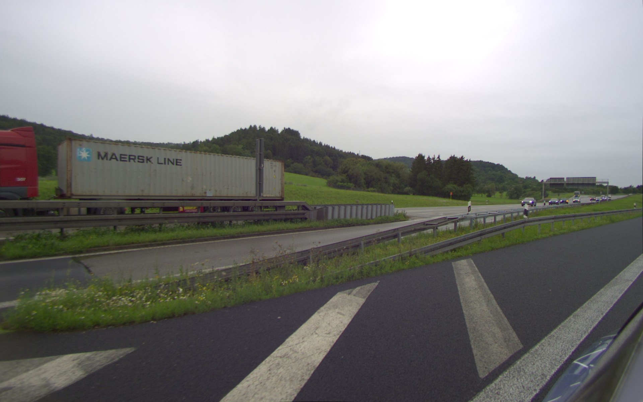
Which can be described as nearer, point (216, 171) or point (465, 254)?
point (465, 254)

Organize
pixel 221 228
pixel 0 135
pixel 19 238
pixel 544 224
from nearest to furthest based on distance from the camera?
pixel 19 238 < pixel 221 228 < pixel 0 135 < pixel 544 224

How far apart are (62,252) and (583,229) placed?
20.9 metres

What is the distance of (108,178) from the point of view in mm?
15515

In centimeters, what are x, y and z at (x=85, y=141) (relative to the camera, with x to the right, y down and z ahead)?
(-1034, -241, 1486)

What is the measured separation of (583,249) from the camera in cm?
977

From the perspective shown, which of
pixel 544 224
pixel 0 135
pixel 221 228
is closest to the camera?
pixel 221 228

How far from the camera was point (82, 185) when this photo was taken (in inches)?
581

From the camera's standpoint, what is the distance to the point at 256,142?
1414 centimetres

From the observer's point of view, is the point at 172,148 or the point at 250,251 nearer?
the point at 250,251

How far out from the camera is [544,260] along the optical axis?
818 centimetres

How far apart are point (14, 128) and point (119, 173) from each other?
4.12 metres

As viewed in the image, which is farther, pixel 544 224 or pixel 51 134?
pixel 544 224

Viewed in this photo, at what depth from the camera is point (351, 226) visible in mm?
16253

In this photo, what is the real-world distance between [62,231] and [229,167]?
1114 cm

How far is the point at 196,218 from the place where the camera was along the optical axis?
11664 millimetres

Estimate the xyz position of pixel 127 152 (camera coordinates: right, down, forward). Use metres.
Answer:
(-9.18, -2.09, 16.10)

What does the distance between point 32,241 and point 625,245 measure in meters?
17.4

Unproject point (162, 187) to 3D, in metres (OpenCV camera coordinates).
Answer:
(-8.04, -0.50, 17.27)

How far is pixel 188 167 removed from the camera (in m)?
18.2

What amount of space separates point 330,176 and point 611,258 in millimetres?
64646

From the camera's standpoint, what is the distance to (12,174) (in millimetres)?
13118

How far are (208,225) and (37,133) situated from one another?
8.47m
